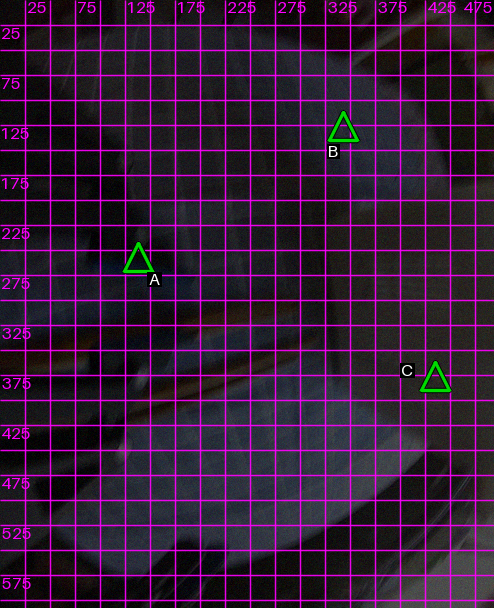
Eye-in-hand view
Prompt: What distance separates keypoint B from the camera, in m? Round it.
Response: 0.16

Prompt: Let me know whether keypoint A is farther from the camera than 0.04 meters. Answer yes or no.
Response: yes

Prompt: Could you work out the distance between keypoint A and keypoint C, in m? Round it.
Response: 0.14

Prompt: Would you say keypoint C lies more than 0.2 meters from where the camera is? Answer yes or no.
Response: no

